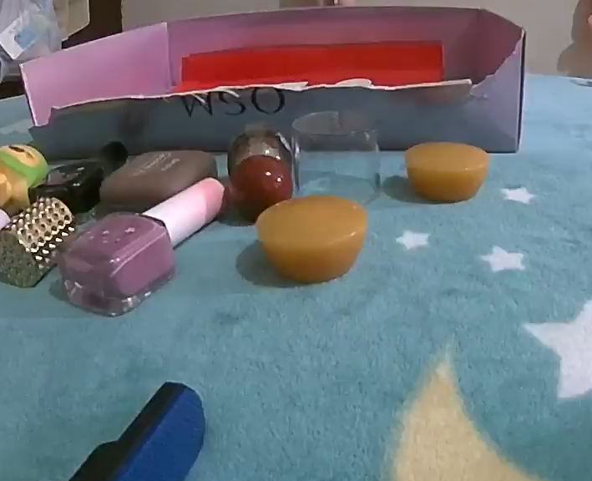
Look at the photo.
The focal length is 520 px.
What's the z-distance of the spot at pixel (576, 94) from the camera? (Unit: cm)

38 cm.

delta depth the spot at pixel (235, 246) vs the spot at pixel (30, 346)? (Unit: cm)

4 cm.

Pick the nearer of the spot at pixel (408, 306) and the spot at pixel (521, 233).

The spot at pixel (408, 306).

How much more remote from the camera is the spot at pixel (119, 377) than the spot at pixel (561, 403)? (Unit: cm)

3 cm.

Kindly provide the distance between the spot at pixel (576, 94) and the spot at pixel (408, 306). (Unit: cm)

35 cm.

